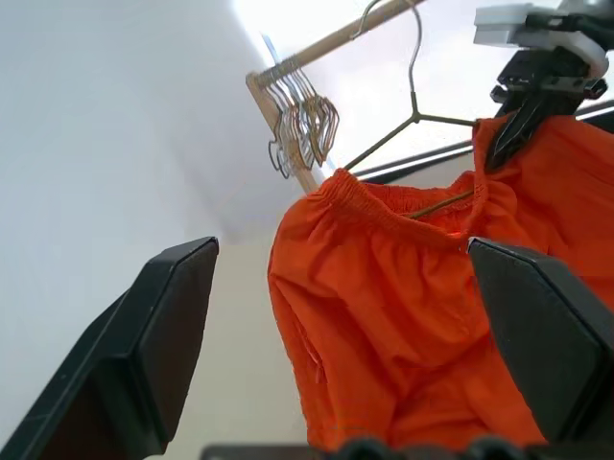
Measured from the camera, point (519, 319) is eight centimetres away.
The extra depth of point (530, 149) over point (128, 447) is twenty-four centimetres.
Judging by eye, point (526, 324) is eight centimetres from the camera.
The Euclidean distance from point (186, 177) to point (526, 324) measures eighty-eight centimetres.
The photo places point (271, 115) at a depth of eighty centimetres.
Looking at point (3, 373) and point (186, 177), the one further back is point (186, 177).
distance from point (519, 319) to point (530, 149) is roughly twenty-eight centimetres
